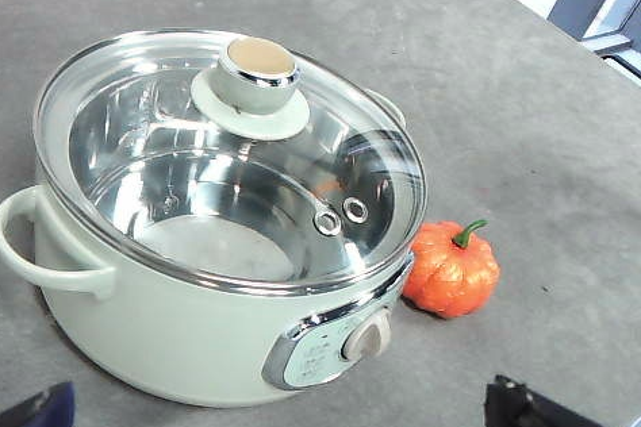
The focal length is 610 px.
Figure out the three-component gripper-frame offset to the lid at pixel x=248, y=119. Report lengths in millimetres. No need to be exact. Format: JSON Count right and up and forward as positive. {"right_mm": -20, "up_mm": 33, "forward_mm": 237}
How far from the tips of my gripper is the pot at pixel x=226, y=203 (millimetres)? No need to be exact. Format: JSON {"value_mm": 389}
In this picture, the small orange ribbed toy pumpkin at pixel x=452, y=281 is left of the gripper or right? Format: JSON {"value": "right"}
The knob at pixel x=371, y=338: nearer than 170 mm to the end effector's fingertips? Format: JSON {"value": false}
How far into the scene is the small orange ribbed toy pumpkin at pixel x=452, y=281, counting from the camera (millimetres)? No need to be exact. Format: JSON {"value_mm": 489}
